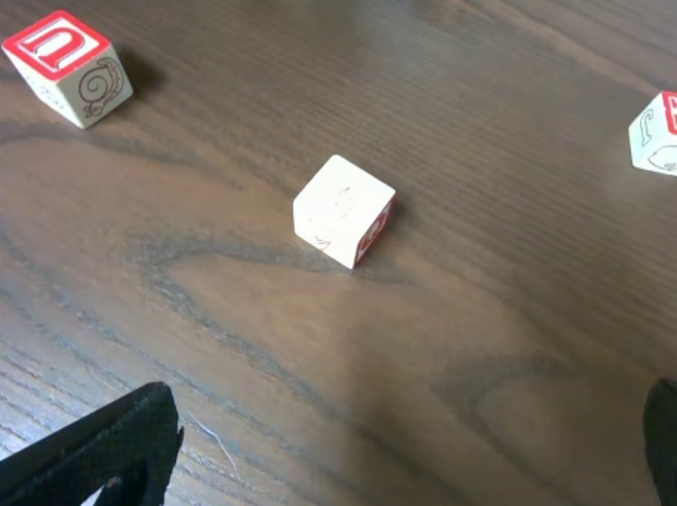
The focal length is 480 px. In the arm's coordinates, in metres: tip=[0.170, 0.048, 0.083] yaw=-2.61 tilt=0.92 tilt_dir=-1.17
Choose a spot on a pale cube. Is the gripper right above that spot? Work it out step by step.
Pale cube: at (671, 132)
Spot straight below the gripper: (360, 452)
Offset right in the picture ≈ 0.145 m
Offset up in the picture ≈ 0.148 m
Picture right, in the arm's axes = (cos(yaw), sin(yaw)) = (cos(-2.61), sin(-2.61)) = (-0.862, -0.507)
Picture up, in the arm's axes = (-sin(yaw), cos(yaw)) = (0.507, -0.862)
Move = offset right · picture right + offset up · picture up = 0.145 · (-0.862, -0.507) + 0.148 · (0.507, -0.862) = (-0.050, -0.201) m
Target = tip + move = (0.170, 0.048) + (-0.050, -0.201) = (0.120, -0.153) m
Length of the move = √((-0.050)² + (-0.201)²) = 0.207 m
Lined up (within 0.02 m)? 0.207 ≥ 0.02, so no
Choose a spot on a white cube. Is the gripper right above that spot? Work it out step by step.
White cube: at (59, 52)
Spot straight below the gripper: (360, 452)
Offset right in the picture ≈ -0.134 m
Offset up in the picture ≈ 0.145 m
Picture right, in the arm's axes = (cos(yaw), sin(yaw)) = (cos(-2.61), sin(-2.61)) = (-0.862, -0.507)
Picture up, in the arm's axes = (-sin(yaw), cos(yaw)) = (0.507, -0.862)
Move = offset right · picture right + offset up · picture up = -0.134 · (-0.862, -0.507) + 0.145 · (0.507, -0.862) = (0.189, -0.057) m
Target = tip + move = (0.170, 0.048) + (0.189, -0.057) = (0.359, -0.009) m
Length of the move = √(0.189² + (-0.057)²) = 0.197 m
Lined up (within 0.02 m)? 0.197 ≥ 0.02, so no
